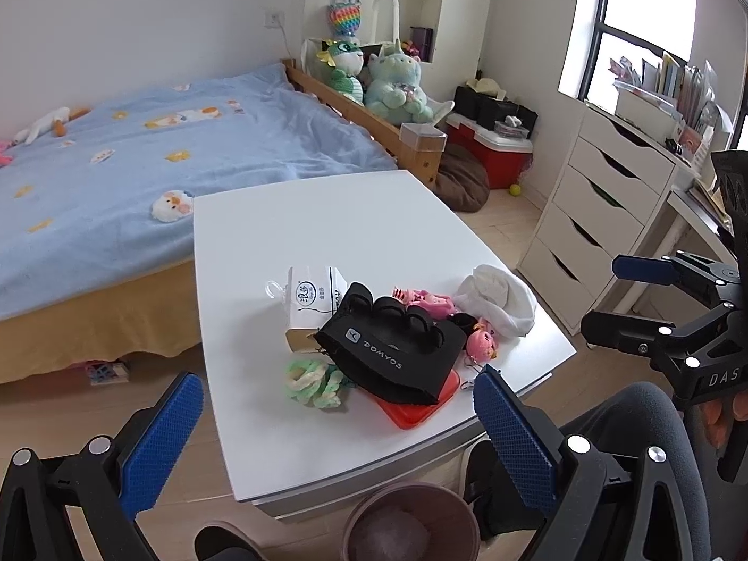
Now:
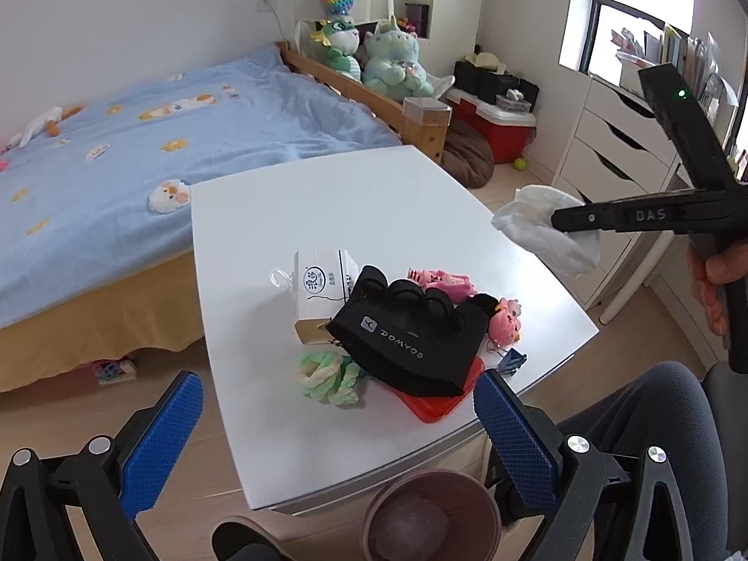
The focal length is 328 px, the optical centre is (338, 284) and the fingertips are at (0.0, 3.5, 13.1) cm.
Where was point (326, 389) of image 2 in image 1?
[311, 392]
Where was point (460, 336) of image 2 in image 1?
[438, 351]
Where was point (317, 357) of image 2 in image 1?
[304, 364]
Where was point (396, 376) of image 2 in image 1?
[377, 385]
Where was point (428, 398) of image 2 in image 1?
[406, 406]
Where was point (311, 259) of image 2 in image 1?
[304, 274]
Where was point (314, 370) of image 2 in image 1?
[301, 375]
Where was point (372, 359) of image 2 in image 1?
[355, 367]
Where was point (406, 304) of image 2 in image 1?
[389, 320]
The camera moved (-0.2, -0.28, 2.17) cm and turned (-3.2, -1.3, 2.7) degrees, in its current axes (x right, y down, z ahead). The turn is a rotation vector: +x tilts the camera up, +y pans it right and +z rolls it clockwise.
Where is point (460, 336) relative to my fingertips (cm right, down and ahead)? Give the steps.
Same point in image 1: (438, 351)
Lens distortion: too large to triangulate
Estimated depth ~ 21.1 cm
Right of the camera ~ 8.3 cm
Down from the camera ~ 3.5 cm
From the fingertips = (right, down, depth) - fingertips = (8.3, 3.5, 21.1) - (0.0, 3.5, 13.1) = (8.3, 0.0, 8.0) cm
Between the fingers? no
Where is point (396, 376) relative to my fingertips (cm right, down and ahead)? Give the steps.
Same point in image 1: (377, 385)
Lens distortion: small
With the camera's turn undone = (377, 385) rotated by (3.2, 1.3, -2.7) degrees = (388, 363)
Parallax in y = 363 - 376 = -13 px
Pixels from centre = 363 - 284 = 79 px
Depth = (focal length * move down - pixels from centre * move ahead) / parallax = (328 * (-0.28) - 79 * 2.17) / (-13) = (-91.84 - 171.43) / (-13) = -263.27 / (-13) = 20.3 cm
Right of the camera ~ 3.7 cm
Down from the camera ~ 5.9 cm
From the fingertips = (right, down, depth) - fingertips = (3.7, 5.9, 20.3) - (0.0, 3.5, 13.1) = (3.7, 2.4, 7.2) cm
Between the fingers? no
